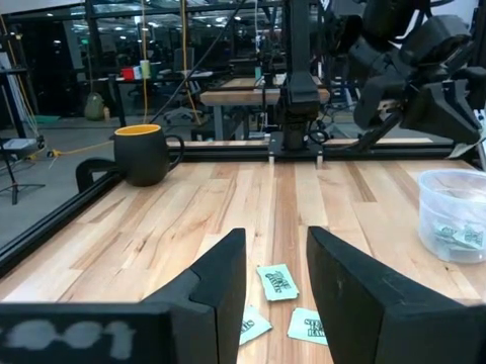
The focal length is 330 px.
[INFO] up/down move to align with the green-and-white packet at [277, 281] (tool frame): 16.9 cm down
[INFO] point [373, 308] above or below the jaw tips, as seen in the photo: below
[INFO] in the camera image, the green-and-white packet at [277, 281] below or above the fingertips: below
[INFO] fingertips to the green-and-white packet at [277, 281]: 26.9 cm
